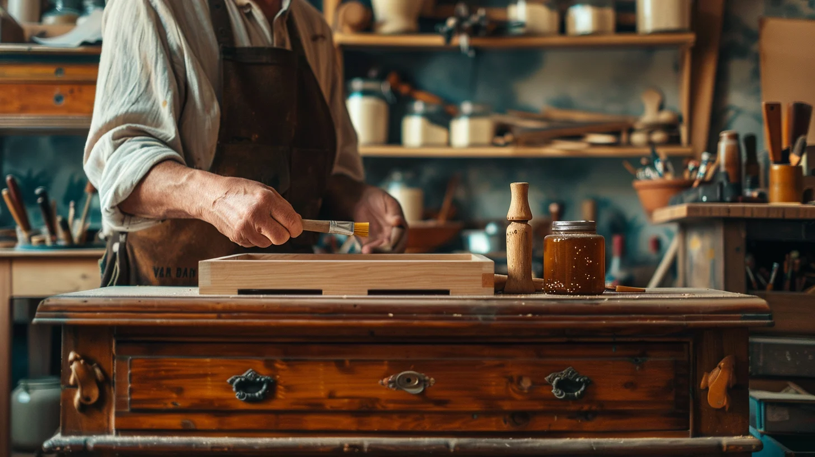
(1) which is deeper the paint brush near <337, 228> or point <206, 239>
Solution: point <206, 239>
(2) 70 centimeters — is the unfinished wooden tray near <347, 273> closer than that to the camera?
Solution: No.
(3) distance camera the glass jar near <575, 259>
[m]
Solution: 1.143
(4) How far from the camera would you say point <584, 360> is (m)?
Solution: 1.078
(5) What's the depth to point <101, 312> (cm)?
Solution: 106.7
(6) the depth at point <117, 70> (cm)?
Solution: 134.0
